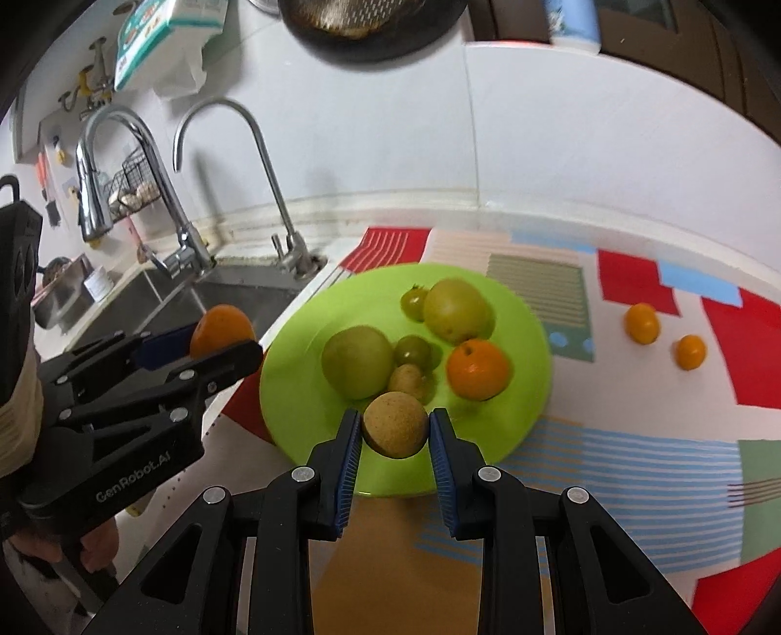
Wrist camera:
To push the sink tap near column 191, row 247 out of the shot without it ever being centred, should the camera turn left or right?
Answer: right
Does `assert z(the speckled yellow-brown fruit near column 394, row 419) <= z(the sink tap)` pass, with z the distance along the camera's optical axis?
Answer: yes
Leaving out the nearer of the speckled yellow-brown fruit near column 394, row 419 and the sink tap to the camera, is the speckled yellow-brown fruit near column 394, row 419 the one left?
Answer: no
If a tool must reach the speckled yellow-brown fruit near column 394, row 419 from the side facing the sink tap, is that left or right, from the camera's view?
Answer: left
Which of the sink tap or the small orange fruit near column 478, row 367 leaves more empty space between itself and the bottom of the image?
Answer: the sink tap
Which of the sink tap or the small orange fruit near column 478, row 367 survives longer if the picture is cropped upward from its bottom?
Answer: the sink tap
